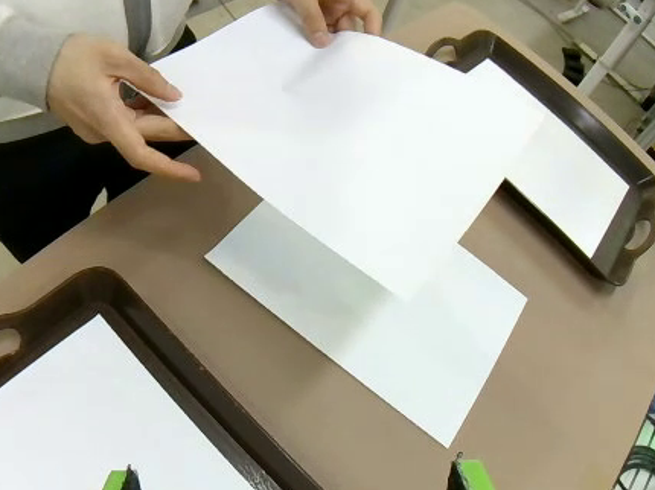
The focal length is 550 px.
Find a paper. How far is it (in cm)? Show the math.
Location: (425, 350)
Opposite edges: (267, 204), (488, 374)
Size in pixels = √((488 − 267)² + (374 − 204)²) = 279 px
Actual size ≈ 28.9 cm
Distance from the camera = focal length × actual size ÷ size in pixels = 550 × 28.9 ÷ 279 = 57.0 cm
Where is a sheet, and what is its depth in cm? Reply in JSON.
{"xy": [364, 137], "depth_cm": 40.4}
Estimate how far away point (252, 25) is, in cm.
46.3
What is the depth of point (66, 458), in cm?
42.2
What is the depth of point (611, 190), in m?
0.698
